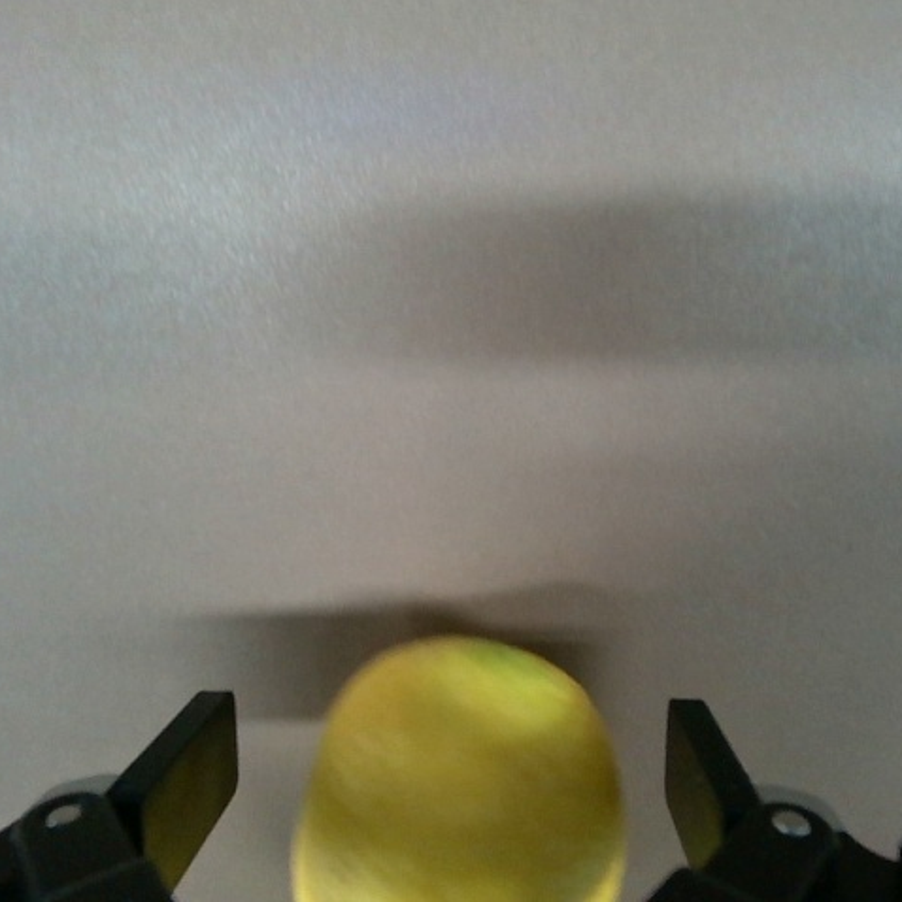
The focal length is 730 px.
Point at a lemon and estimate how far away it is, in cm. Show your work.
Pixel: (461, 772)
Edges: (312, 768), (618, 768)
Apparent size = 618 - 312 = 306 px
True size: about 5.9 cm
Depth = focal length * true size / apparent size = 730 * 5.9 / 306 = 14.1 cm
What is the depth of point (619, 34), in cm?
13.4
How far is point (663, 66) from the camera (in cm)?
13.5
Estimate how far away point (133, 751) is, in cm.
17.3
